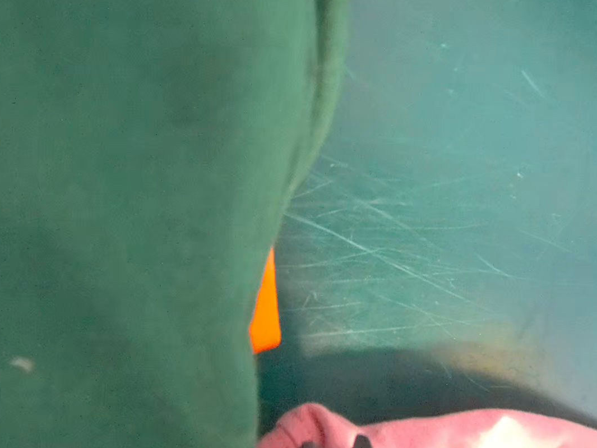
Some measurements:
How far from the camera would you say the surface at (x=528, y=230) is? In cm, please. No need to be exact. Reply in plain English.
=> The camera is separated from the surface at (x=528, y=230) by 16 centimeters.
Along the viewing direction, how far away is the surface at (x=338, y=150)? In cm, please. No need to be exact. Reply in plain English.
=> From the lens, the surface at (x=338, y=150) is about 12 centimeters away.
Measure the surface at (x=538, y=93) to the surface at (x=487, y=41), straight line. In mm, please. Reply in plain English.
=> Going straight from the surface at (x=538, y=93) to the surface at (x=487, y=41) covers 33 millimeters.
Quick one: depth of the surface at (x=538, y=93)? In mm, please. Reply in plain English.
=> The surface at (x=538, y=93) is at a depth of 145 millimeters.
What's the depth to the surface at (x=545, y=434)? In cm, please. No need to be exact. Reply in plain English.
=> From the lens, the surface at (x=545, y=434) is about 16 centimeters away.
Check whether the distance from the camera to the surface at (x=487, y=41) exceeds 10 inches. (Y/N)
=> N
